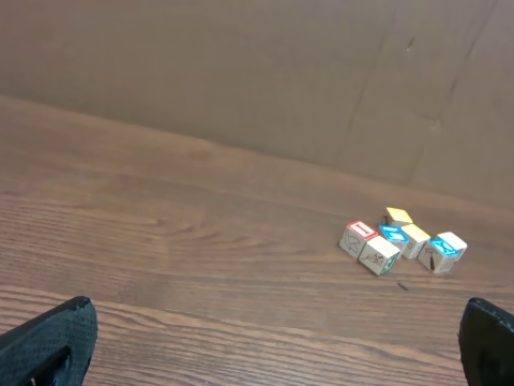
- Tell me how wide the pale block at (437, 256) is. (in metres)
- 0.041 metres
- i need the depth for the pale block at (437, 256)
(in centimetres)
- 42.6 centimetres
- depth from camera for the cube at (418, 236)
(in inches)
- 17.3 inches
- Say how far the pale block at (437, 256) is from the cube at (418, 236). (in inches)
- 1.3 inches
